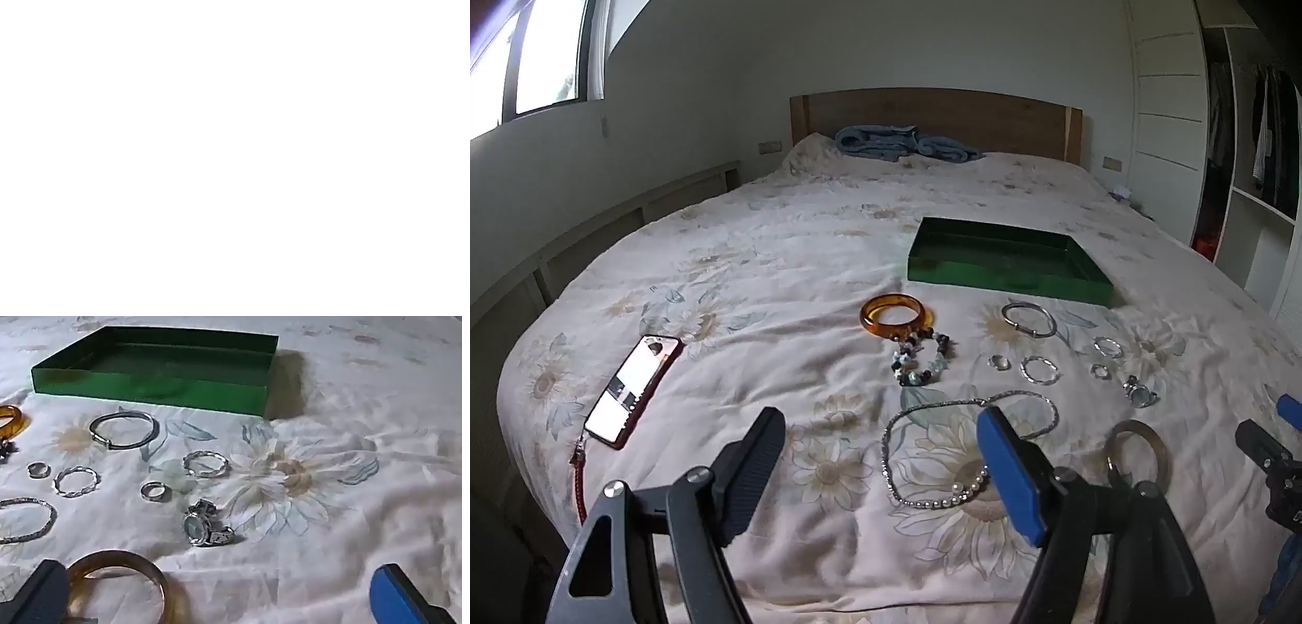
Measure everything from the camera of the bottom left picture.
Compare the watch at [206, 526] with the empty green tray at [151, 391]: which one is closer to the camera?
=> the watch
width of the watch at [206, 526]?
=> 2.9 cm
